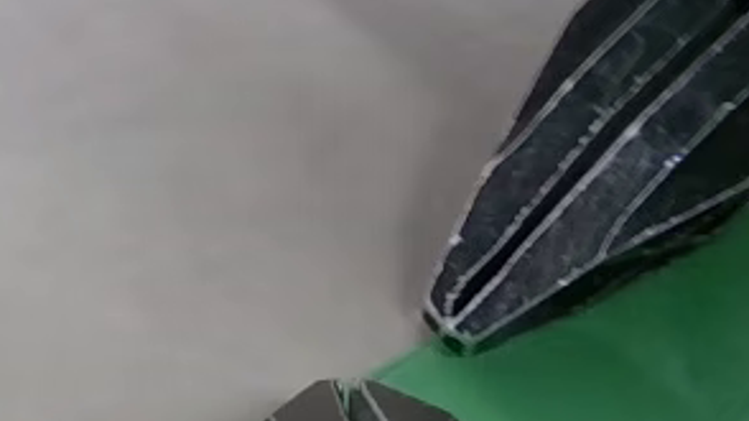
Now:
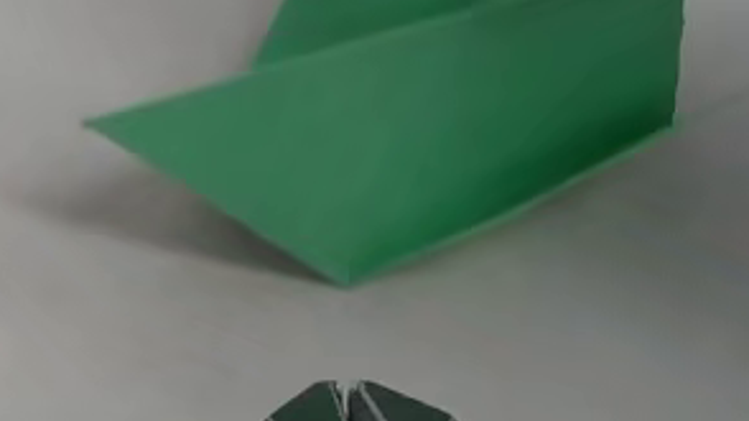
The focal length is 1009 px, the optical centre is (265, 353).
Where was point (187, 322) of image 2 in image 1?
out of view
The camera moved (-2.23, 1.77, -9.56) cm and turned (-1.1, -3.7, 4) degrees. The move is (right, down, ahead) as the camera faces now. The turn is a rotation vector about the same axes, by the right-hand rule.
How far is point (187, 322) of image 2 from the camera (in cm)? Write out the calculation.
Match in image 1: out of view, so can't triangulate
Depth by eye ≈ 19.2 cm
